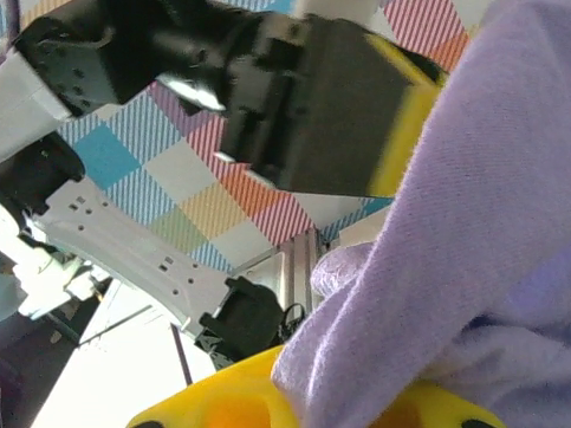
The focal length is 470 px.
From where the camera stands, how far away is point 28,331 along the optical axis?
336.2cm

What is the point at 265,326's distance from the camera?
46.9 cm

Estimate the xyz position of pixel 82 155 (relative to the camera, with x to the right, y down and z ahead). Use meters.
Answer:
(-0.318, -0.092, 0.734)

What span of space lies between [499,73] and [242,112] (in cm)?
11.1

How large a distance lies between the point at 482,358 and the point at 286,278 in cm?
65.5

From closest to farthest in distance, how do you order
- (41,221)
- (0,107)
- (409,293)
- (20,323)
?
(409,293) → (0,107) → (41,221) → (20,323)

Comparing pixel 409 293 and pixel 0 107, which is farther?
pixel 0 107

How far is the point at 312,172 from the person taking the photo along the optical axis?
151 mm

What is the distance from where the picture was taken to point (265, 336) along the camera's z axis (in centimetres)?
46.7

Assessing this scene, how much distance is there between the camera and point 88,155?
0.734 meters

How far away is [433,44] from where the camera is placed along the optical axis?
64.1 cm

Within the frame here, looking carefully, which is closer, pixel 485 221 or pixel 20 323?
pixel 485 221

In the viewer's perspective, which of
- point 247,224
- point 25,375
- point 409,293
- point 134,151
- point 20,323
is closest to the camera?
point 409,293

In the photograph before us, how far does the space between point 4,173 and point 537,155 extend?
458 millimetres

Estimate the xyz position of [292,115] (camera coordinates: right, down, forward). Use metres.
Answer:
(0.003, -0.034, 0.159)

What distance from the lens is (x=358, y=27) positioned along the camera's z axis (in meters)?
0.140

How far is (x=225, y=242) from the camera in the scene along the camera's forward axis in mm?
815

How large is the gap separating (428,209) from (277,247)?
2.470ft

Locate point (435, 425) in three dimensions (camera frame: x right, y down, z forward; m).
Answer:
(0.020, 0.028, 0.063)

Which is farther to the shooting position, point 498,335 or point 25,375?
point 25,375

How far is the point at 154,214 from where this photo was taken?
0.787 meters

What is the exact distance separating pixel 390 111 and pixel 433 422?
0.309 feet

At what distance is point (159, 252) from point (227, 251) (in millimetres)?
363
